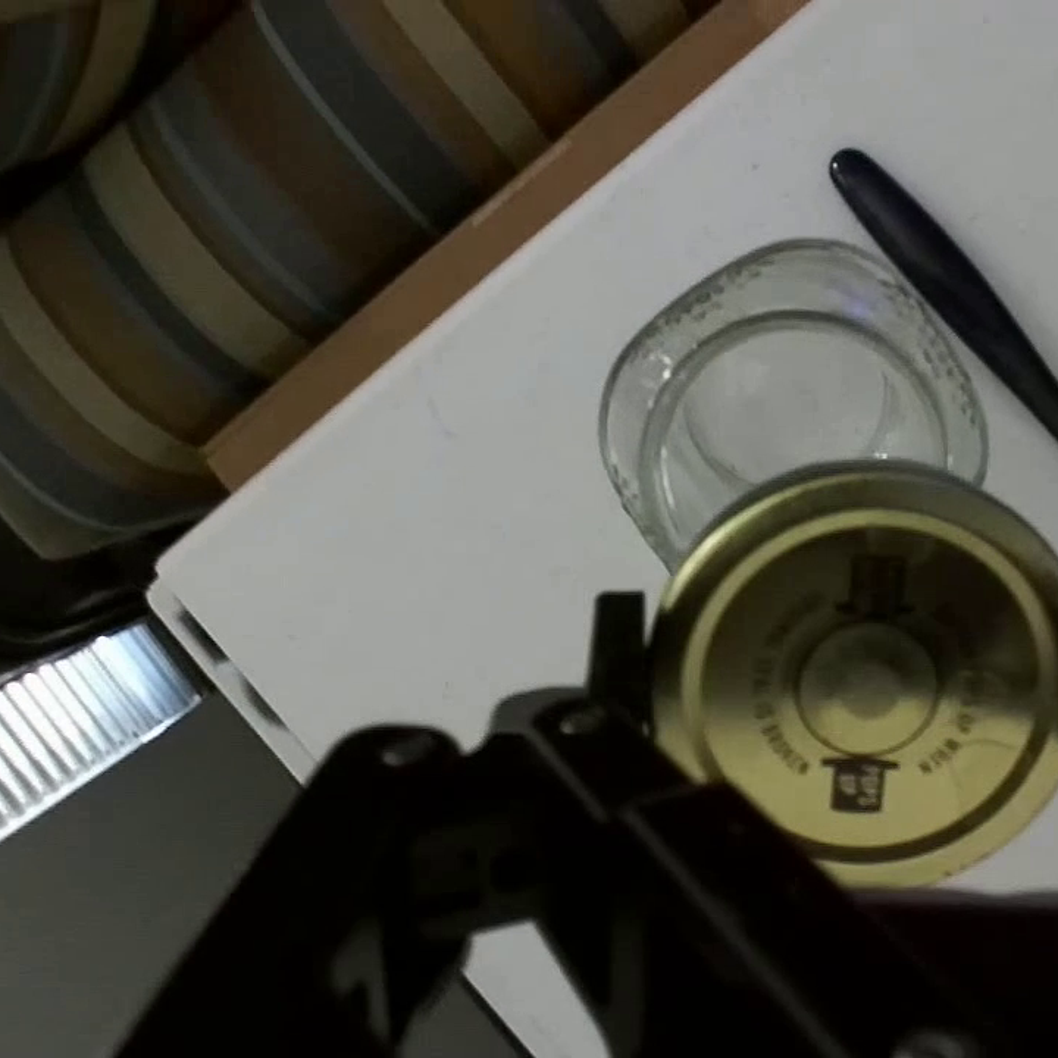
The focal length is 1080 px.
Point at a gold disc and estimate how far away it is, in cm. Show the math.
Position in the image: (870, 612)
Opposite edges: (702, 539), (1056, 787)
Size in the image = sqrt((1056 - 702)^2 + (787 - 539)^2) = 432 px
Real size ≈ 6.2 cm
Depth = focal length * real size / size in the image = 1080 * 6.2 / 432 = 15.5 cm
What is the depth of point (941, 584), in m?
0.152
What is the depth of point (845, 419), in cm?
19.3
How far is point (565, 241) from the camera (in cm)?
37.4
